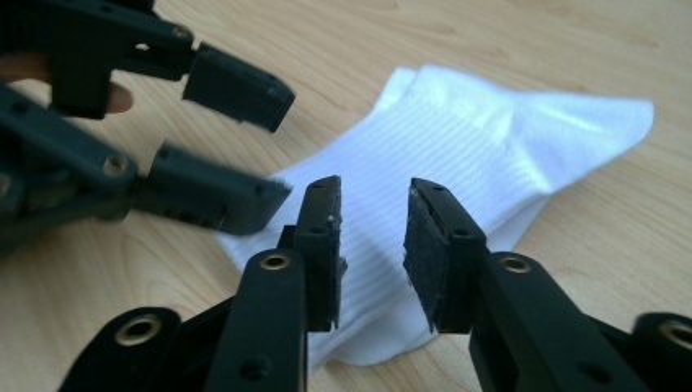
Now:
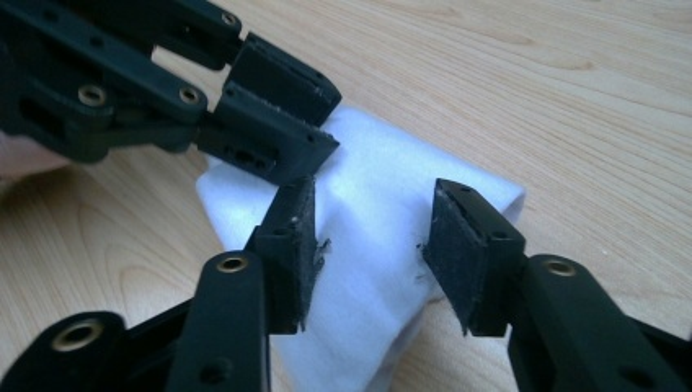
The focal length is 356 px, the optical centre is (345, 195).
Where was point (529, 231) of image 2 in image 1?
[582, 299]
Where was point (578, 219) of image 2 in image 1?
[636, 290]
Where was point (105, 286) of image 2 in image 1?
hidden
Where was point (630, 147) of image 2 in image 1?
out of view
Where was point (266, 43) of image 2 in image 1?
moved
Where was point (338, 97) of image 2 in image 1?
moved
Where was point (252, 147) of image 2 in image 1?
moved
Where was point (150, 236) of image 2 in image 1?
[192, 274]
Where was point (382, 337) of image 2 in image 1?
out of view
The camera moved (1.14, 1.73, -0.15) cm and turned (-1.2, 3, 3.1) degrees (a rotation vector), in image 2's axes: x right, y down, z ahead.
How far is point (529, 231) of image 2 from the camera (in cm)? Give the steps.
Match in image 1: (582, 299)
Lens distortion: small
Corrected for the turn = (582, 299) rotated by (1.2, -3, -3.1) degrees = (560, 276)
Disparity in y = 276 − 231 = 45 px
Pixels from centre = 276 − 195 = 81 px
Depth = (focal length × move down − pixels from centre × move ahead) ÷ disparity = (356 × 1.73 − 81 × (-0.15)) ÷ 45 = (615.88 − (-12.15)) ÷ 45 = 628.03 ÷ 45 = 14.0 cm
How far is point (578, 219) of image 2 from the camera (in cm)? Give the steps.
Match in image 1: (636, 290)
Lens distortion: small
Corrected for the turn = (636, 290) rotated by (1.2, -3, -3.1) degrees = (609, 264)
Disparity in y = 264 − 219 = 45 px
Pixels from centre = 264 − 195 = 69 px
Depth = (focal length × move down − pixels from centre × move ahead) ÷ disparity = (356 × 1.73 − 69 × (-0.15)) ÷ 45 = (615.88 − (-10.35)) ÷ 45 = 626.23 ÷ 45 = 13.9 cm
